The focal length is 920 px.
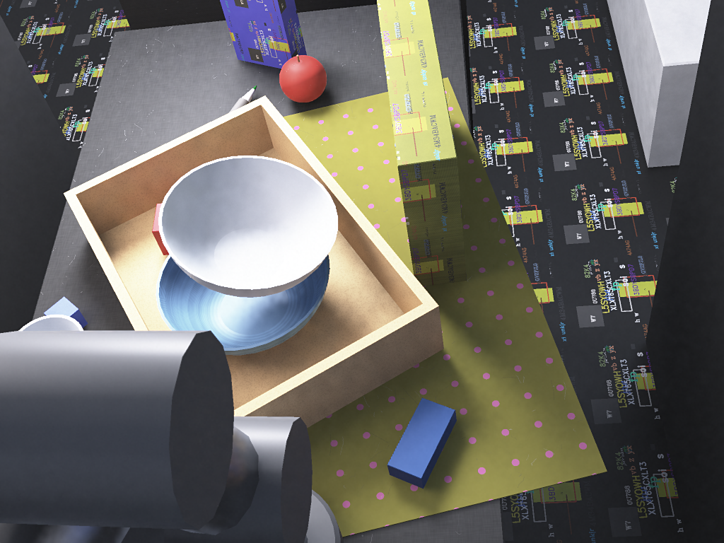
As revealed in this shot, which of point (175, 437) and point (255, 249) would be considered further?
point (255, 249)

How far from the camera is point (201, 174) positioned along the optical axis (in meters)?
0.97

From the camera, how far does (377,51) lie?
1.24 meters

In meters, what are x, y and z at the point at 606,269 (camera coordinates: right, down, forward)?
(0.565, -0.006, 2.121)

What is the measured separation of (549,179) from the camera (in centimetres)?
231.4

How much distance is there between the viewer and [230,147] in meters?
1.11

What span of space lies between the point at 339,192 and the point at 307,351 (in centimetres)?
17.3

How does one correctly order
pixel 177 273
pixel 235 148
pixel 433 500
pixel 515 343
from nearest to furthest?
pixel 433 500 < pixel 515 343 < pixel 177 273 < pixel 235 148

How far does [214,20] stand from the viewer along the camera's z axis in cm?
143.8

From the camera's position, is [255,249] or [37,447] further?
[255,249]

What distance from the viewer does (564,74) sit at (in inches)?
100.11

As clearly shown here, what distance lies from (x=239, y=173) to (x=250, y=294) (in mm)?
166

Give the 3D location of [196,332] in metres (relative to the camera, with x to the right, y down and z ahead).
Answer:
(-0.086, 0.032, 0.477)

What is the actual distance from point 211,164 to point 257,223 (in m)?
0.08

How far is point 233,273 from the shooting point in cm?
95.3

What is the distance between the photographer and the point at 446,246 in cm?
93.7

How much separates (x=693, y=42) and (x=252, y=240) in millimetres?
1467
